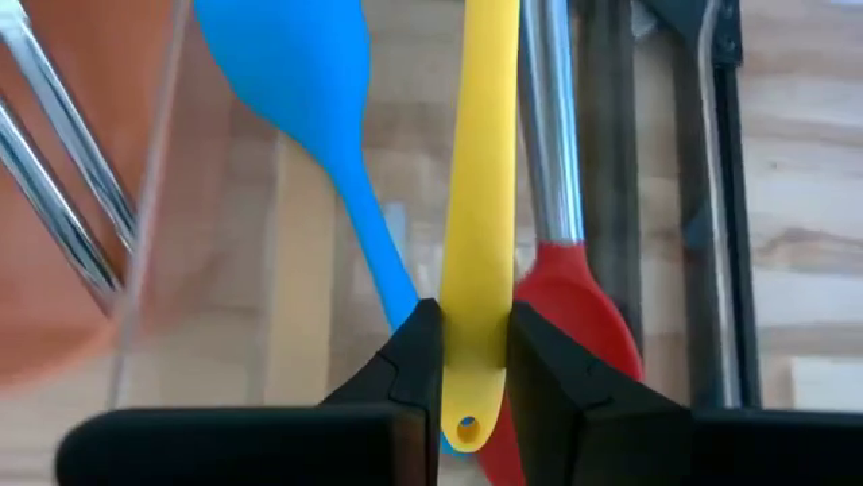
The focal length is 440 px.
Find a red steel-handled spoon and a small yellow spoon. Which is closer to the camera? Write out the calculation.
Red steel-handled spoon: at (573, 304), depth ≈ 16.6 cm
Small yellow spoon: at (484, 162), depth ≈ 9.7 cm
Comparison: 9.7 < 16.6
Closer to the camera: small yellow spoon
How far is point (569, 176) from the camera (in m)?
0.165
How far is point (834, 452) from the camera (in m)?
0.036
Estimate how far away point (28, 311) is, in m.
0.181
